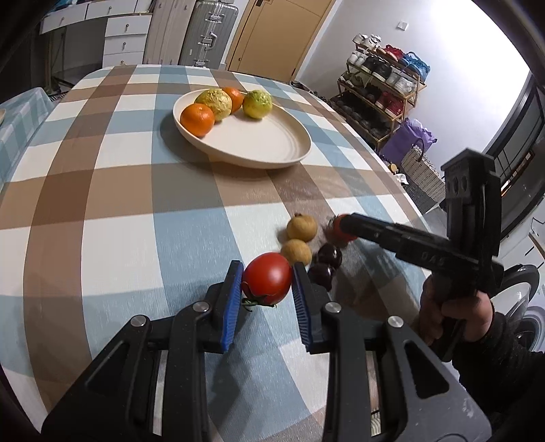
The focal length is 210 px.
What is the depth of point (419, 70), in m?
0.936
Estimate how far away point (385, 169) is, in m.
0.432
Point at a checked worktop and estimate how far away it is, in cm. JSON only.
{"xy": [119, 204], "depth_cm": 14.9}
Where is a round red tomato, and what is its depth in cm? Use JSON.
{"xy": [267, 278], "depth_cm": 11.0}
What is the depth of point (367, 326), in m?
0.068
